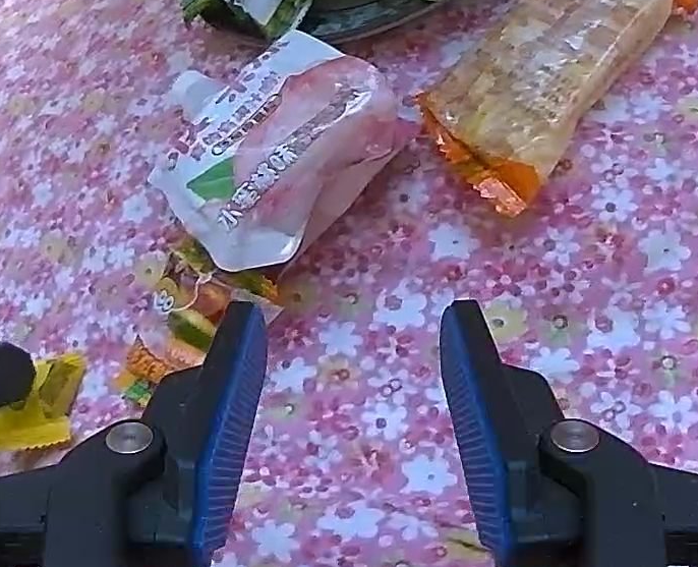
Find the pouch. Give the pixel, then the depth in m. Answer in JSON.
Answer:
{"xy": [274, 147], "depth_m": 0.168}

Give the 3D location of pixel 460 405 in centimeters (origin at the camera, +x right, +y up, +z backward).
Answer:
(1.8, -2.1, -10.3)

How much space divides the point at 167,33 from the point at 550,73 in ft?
0.586

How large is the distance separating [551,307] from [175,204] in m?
0.110

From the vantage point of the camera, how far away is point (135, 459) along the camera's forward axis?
0.078 metres

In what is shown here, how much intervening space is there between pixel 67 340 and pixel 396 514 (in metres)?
0.142

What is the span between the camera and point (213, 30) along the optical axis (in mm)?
246

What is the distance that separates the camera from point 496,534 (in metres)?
0.076

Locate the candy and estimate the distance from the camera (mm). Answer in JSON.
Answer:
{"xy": [40, 396], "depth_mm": 188}

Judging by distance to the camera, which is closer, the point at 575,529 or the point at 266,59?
the point at 575,529

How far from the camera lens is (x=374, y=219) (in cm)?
18.8

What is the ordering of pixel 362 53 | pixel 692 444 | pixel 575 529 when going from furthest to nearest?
pixel 362 53 → pixel 692 444 → pixel 575 529

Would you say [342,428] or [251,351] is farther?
[342,428]

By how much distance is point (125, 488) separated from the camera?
0.075m

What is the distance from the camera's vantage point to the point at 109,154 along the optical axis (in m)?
0.243

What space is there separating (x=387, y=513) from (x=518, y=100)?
0.115 metres

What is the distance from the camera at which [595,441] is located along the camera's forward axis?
8.0cm

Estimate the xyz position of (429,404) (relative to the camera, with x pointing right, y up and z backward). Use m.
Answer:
(0.022, -0.033, -0.168)

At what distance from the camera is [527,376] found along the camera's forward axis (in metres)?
0.099
